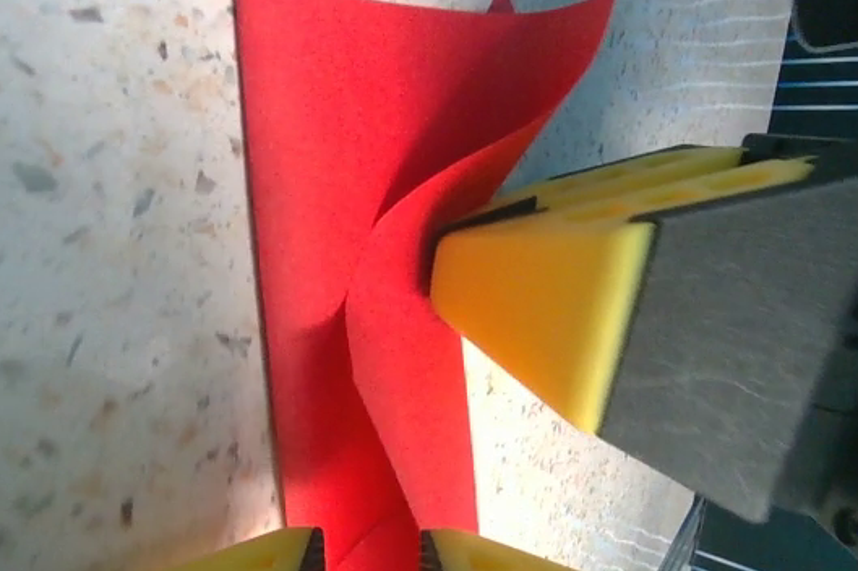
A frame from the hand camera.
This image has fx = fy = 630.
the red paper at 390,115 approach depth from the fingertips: 1.6 in
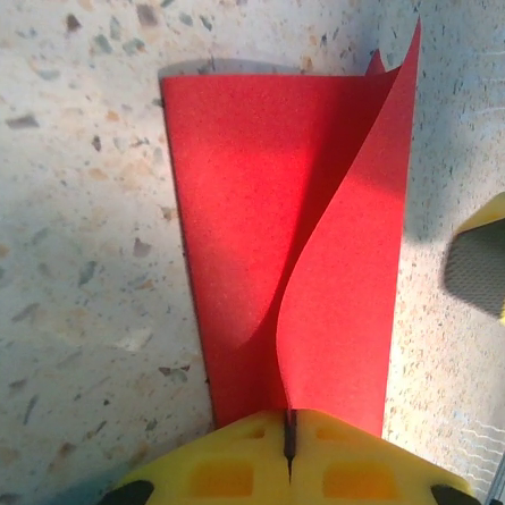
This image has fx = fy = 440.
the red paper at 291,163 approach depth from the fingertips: 0.8 in
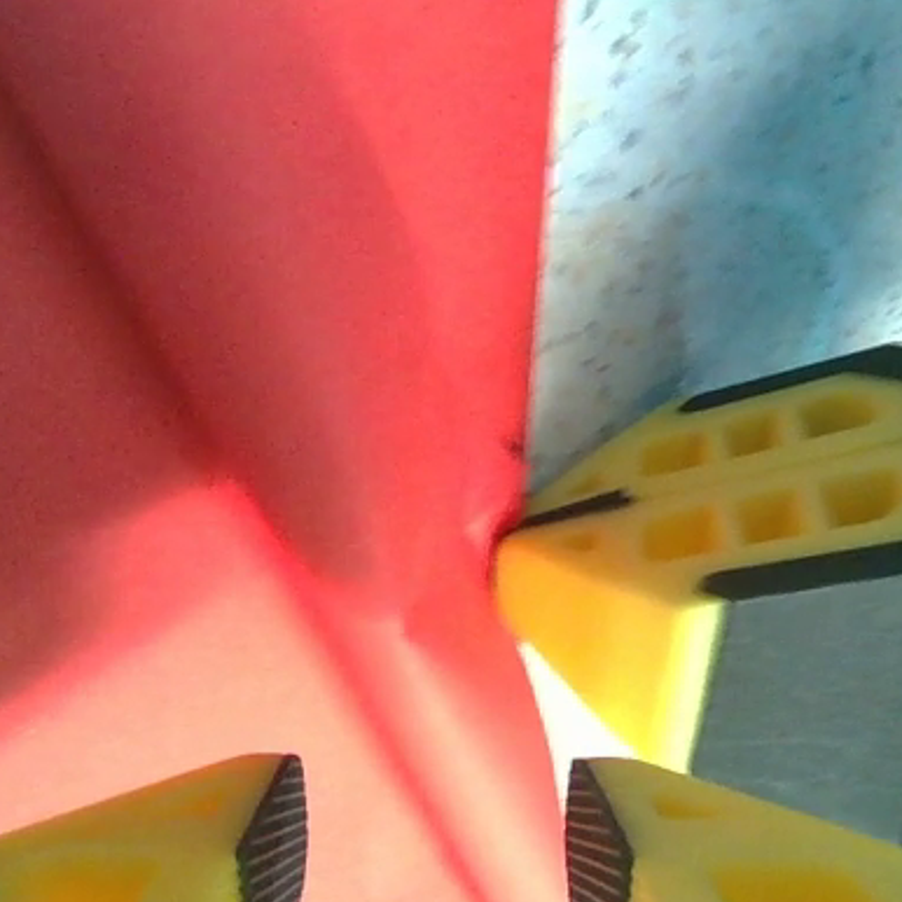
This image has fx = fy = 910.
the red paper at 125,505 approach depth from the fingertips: 0.7 in
